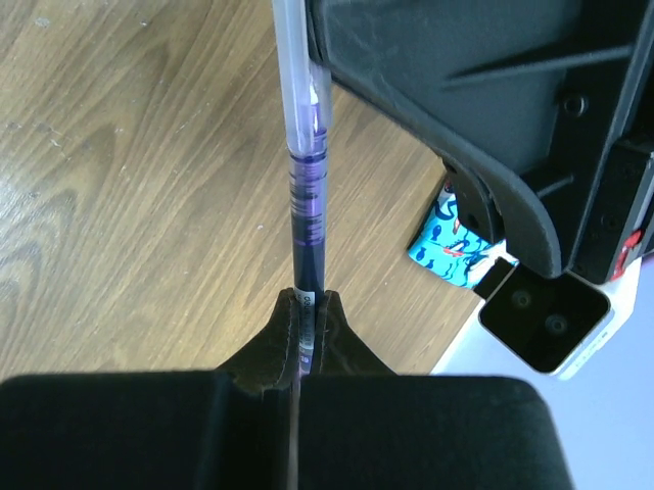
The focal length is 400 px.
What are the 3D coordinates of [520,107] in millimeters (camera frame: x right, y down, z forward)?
(54, -39, 112)

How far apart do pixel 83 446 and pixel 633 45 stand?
0.13m

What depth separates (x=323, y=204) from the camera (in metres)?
0.11

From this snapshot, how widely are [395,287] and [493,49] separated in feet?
1.06

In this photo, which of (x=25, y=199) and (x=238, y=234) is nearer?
(x=25, y=199)

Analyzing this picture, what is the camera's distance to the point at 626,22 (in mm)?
97

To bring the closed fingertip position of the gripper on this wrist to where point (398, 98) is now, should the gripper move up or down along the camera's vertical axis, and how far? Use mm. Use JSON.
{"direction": "up", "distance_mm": 55}

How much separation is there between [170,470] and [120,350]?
24.2 centimetres

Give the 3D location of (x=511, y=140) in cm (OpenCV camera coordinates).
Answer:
(5.3, -3.1, 11.7)

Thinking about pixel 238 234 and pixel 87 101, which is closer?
pixel 87 101

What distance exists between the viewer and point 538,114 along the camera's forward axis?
0.12 metres

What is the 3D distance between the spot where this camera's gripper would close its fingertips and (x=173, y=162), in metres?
0.12

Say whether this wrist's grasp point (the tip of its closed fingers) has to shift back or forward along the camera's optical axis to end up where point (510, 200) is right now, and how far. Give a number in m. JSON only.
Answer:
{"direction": "back", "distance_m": 0.022}

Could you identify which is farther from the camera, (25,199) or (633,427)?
(633,427)

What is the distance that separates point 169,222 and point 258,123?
75mm

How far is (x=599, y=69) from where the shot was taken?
4.16 inches

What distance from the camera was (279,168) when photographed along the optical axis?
253mm

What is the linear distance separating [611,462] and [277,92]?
554 millimetres

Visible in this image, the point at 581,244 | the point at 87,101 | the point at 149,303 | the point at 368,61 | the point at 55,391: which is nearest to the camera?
the point at 55,391

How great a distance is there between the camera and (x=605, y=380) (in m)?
0.50

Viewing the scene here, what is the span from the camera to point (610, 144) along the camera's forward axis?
0.11 metres

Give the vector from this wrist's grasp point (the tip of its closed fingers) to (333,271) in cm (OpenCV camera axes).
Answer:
(0.9, 0.0, 18.3)

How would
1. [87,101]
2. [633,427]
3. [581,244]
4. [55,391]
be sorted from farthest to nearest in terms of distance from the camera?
[633,427] → [87,101] → [581,244] → [55,391]

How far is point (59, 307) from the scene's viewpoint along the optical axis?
0.20 m

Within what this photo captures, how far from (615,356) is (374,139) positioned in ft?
1.47

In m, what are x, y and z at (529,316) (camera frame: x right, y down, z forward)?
(0.088, 0.031, 0.176)

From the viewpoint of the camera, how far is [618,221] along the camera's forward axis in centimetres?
12.4
